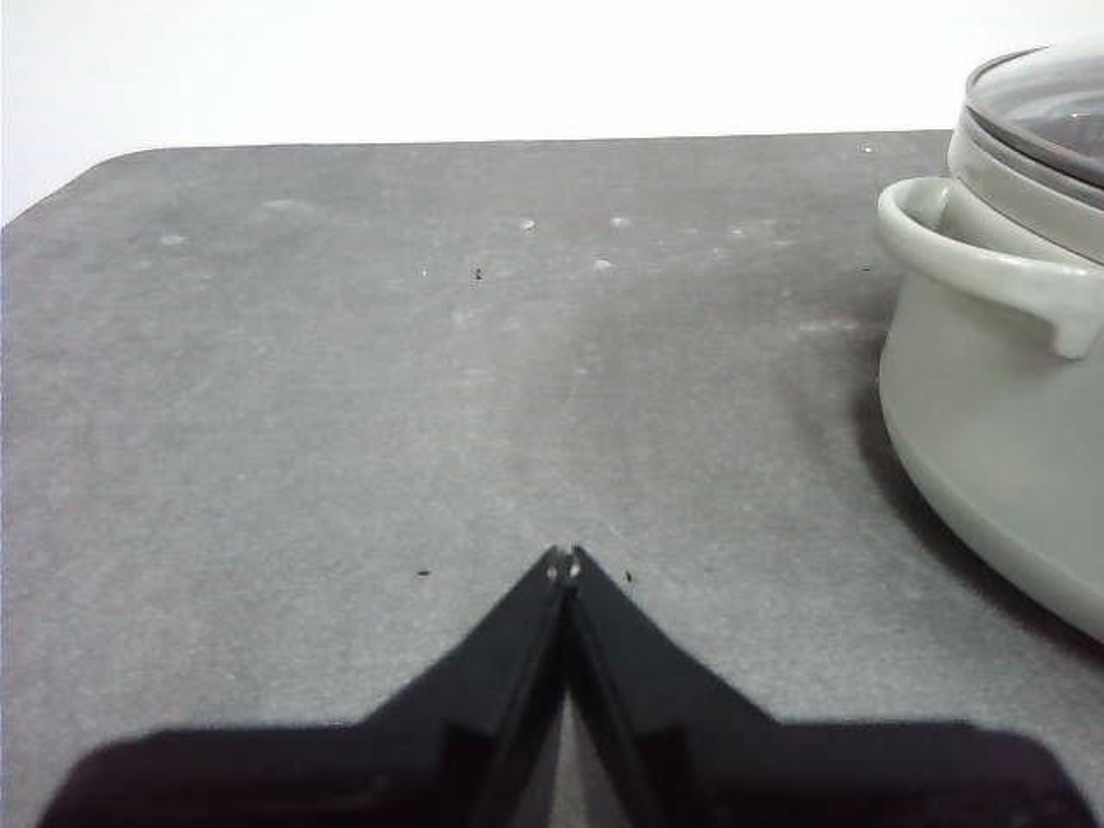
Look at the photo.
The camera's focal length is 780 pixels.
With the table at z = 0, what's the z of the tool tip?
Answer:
10.8 centimeters
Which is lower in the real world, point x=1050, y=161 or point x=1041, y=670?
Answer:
Point x=1041, y=670
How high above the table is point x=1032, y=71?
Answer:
13.7 centimeters
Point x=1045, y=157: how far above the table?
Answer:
13.6 centimeters
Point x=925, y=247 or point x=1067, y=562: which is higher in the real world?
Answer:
Point x=925, y=247
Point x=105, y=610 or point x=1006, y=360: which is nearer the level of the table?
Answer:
Point x=105, y=610
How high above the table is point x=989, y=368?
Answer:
7.9 centimeters
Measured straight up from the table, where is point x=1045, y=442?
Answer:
6.9 centimeters
